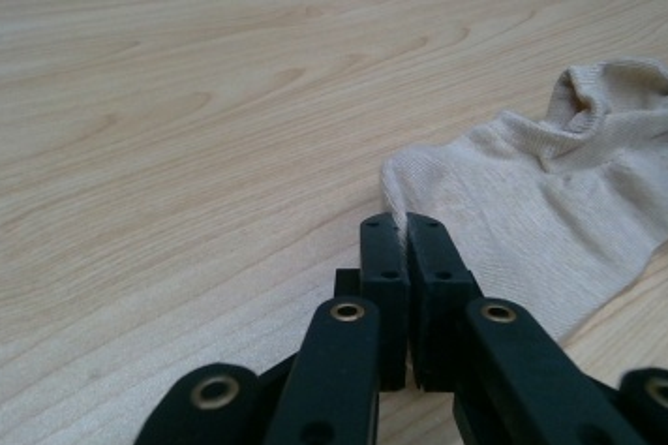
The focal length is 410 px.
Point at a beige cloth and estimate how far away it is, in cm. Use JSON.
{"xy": [561, 192], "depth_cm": 15.6}
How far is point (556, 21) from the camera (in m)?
0.277
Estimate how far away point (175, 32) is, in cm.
23.0
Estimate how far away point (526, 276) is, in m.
0.127
